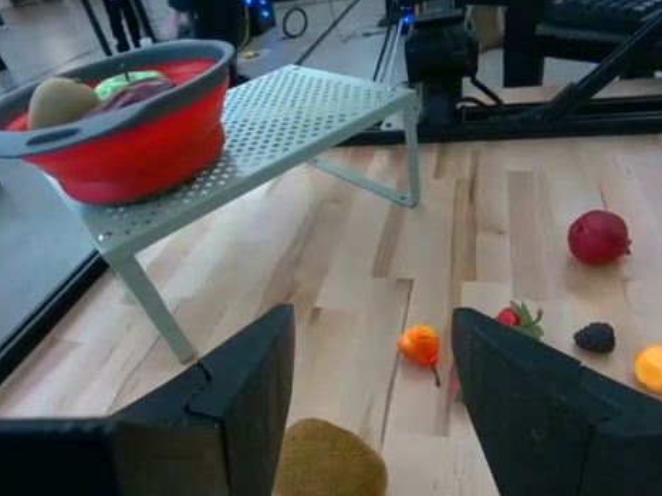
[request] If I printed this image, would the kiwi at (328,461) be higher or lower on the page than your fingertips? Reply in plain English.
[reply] In the image, the kiwi at (328,461) appears lower than the fingertips.
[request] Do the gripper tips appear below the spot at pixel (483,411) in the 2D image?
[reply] No.
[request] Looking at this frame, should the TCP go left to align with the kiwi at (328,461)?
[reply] yes
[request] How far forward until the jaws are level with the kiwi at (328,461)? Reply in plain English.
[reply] The along-axis distance from the fingertips to the kiwi at (328,461) works out to 108 mm.
